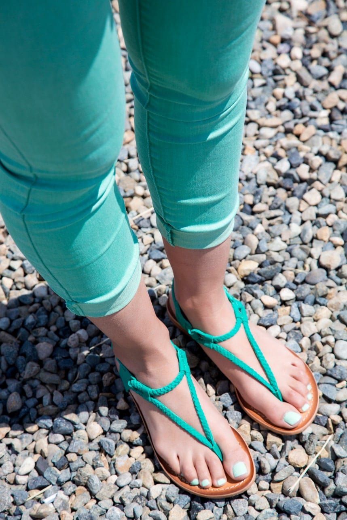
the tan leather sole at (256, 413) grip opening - 3.4 inches
